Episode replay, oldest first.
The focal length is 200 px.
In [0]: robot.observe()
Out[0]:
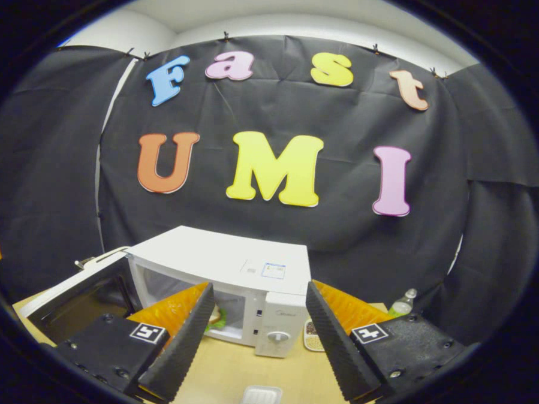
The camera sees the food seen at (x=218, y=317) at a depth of 394 millimeters.
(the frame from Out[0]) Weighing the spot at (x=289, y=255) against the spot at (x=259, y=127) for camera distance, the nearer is the spot at (x=289, y=255).
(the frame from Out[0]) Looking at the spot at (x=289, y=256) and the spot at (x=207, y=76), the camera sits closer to the spot at (x=289, y=256).
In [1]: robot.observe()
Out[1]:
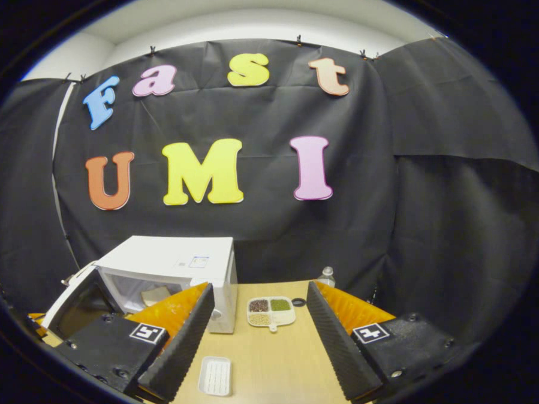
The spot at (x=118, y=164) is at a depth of 716 millimeters.
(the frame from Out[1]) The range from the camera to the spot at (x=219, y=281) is 403 millimeters.
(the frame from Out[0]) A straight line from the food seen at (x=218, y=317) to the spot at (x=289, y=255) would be 260 millimeters long.
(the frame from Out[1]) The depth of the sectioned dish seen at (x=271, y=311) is 558 millimeters.
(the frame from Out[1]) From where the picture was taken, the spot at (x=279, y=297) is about 636 millimeters away.
